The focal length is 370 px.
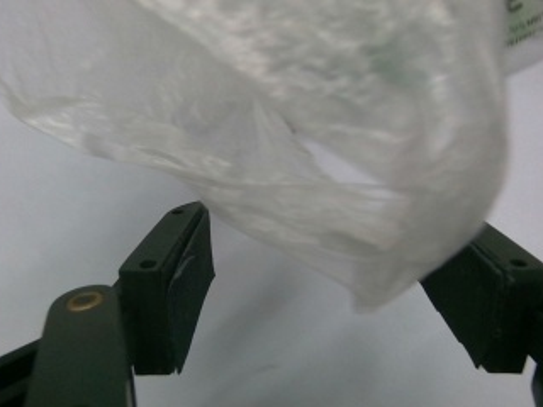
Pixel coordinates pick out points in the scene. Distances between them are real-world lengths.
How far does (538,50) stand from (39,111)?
0.260 meters

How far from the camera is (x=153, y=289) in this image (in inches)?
2.70

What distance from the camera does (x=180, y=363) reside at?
0.073 meters

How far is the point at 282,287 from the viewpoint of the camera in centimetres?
14.7

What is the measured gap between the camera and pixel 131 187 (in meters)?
0.160

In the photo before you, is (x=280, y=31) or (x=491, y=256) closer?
(x=491, y=256)

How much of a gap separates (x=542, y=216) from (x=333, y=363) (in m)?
0.118

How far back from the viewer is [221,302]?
0.470 ft

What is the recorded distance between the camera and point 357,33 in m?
0.179

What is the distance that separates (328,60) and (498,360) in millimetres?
147

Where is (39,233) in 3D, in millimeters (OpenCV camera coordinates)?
(-94, 12, 151)

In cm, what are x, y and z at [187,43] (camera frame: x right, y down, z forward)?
(-4.0, -7.7, 17.8)

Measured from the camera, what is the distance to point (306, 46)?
17.8cm

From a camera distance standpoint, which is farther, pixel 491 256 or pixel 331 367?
pixel 331 367

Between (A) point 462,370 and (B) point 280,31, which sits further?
(B) point 280,31

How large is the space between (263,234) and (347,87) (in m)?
0.083

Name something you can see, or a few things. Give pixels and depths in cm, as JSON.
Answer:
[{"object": "bag", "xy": [260, 102], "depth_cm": 16.9}]

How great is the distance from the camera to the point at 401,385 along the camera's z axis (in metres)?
0.134
